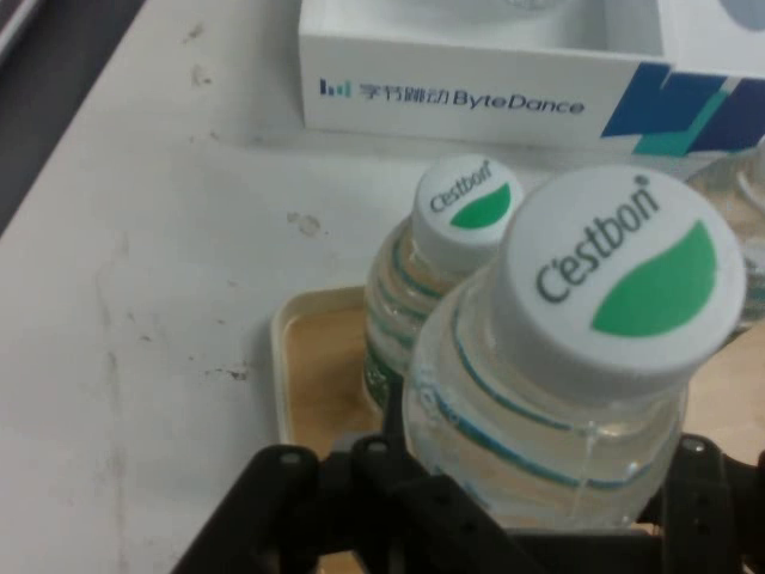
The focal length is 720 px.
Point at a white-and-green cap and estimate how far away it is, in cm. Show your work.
Location: (469, 194)
Edges: (434, 265), (486, 158)
Size in the image = √((486 − 434)² + (265 − 158)²) = 119 px
Physical size ≈ 3.5 cm
Distance = focal length × physical size ÷ size in the image = 720 × 3.5 ÷ 119 = 21.2 cm
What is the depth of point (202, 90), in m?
0.454
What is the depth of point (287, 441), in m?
0.351
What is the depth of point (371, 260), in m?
0.411
